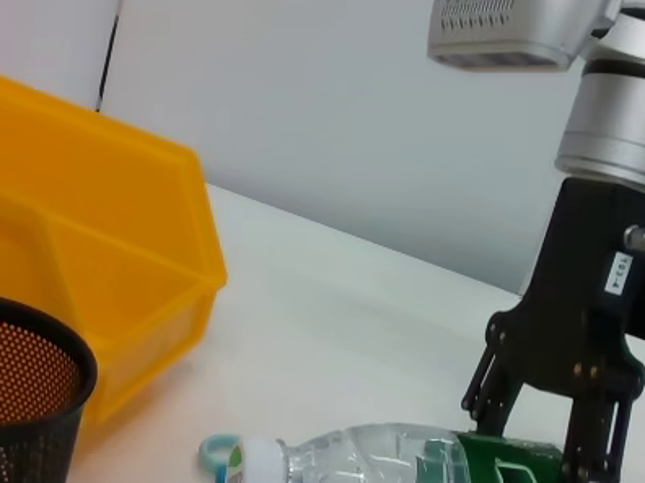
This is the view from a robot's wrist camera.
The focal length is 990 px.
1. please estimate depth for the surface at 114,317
I'd estimate 53.9 cm.
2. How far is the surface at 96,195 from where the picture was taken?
I'd say 52.9 cm.
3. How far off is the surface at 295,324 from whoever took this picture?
Its depth is about 64.2 cm.
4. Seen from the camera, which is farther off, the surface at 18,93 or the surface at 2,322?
The surface at 18,93, it's more distant.
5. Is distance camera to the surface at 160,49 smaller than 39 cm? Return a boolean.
False
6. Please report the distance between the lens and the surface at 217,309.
Somewhere near 63.1 cm.
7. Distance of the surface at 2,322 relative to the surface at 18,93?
My estimate is 22.0 cm.
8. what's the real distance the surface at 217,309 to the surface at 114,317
Around 10.3 cm, point to point.
